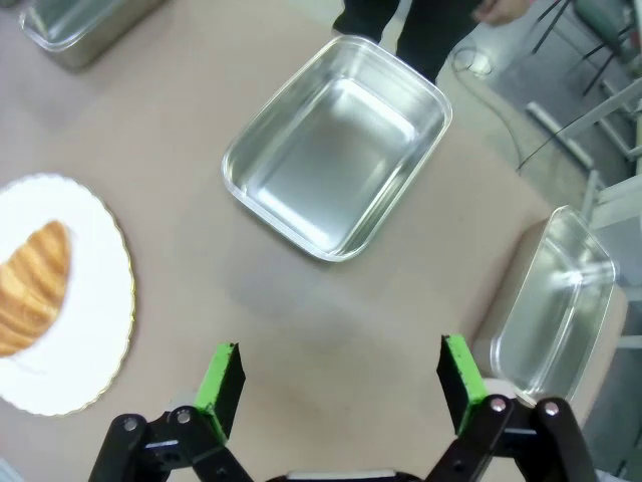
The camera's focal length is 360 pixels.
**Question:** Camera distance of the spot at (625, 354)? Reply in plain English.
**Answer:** The z-distance from the camera to the spot at (625, 354) is 138 cm.

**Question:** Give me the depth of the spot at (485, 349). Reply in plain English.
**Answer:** The z-distance from the camera to the spot at (485, 349) is 29 cm.

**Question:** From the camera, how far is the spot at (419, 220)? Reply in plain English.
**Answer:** In this image, the depth of the spot at (419, 220) is roughly 33 cm.

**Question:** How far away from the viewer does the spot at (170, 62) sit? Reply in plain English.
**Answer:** In camera coordinates, the spot at (170, 62) has a depth of 32 cm.

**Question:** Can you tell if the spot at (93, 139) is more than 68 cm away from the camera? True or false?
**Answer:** False.

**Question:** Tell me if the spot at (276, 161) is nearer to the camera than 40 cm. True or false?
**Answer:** True.

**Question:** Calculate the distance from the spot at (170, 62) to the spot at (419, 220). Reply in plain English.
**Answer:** The direct distance between the spot at (170, 62) and the spot at (419, 220) works out to 30 cm.

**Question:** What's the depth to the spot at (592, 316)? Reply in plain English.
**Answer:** The picture puts the spot at (592, 316) at a depth of 31 cm.

